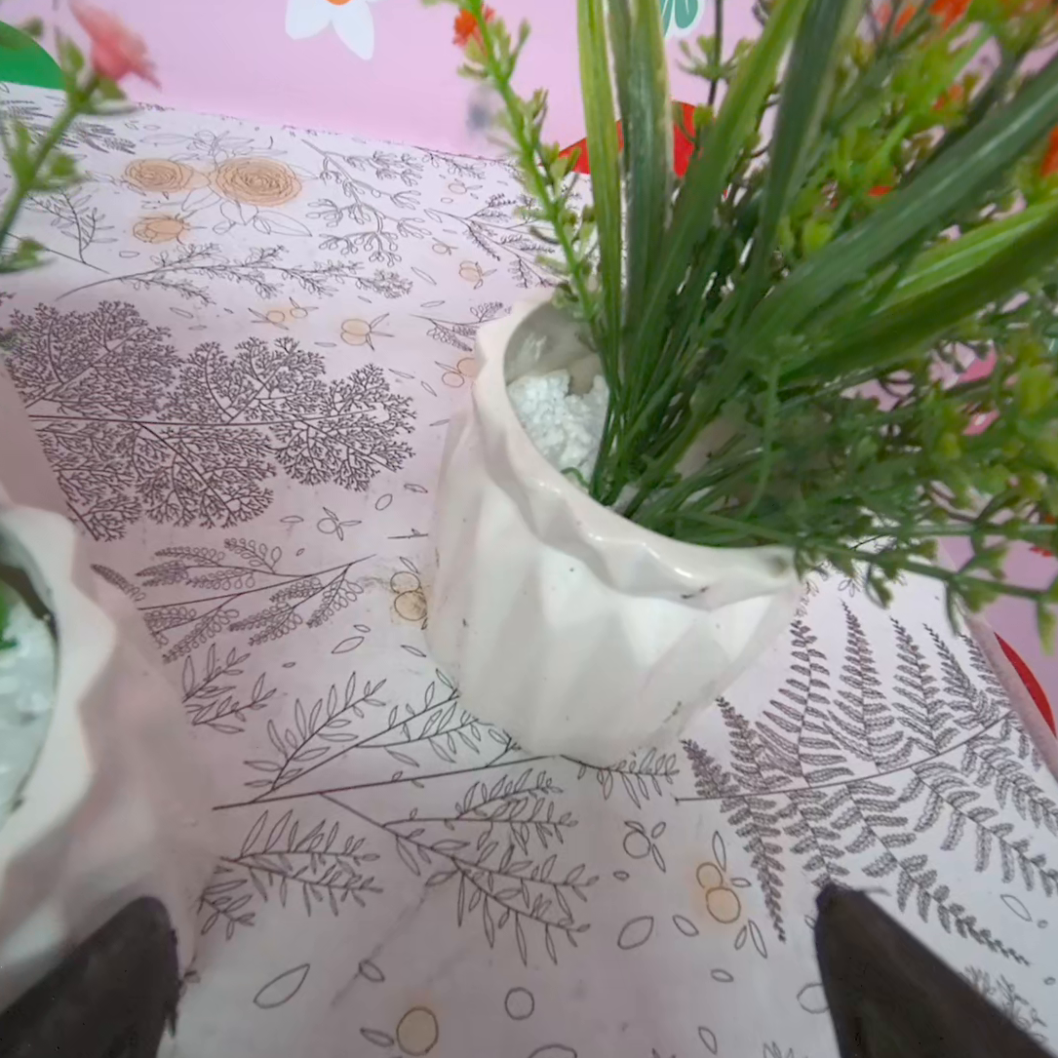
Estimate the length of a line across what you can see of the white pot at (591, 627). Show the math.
Physical size ≈ 8.1 cm
Edges: (448, 439), (701, 707)
Apparent size = √((701 - 448)² + (707 - 439)²) = 369 px
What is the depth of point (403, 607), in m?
0.195
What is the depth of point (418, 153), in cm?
35.0
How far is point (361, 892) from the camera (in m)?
0.151
